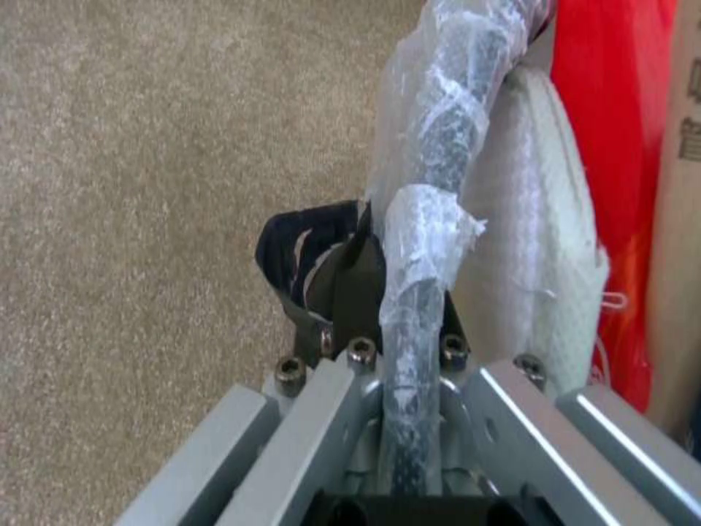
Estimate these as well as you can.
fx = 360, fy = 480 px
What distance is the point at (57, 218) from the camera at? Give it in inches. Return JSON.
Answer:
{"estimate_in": 12.0}
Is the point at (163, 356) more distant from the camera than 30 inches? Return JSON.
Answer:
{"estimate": false}
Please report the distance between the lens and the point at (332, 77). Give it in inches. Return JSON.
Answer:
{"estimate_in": 17.4}
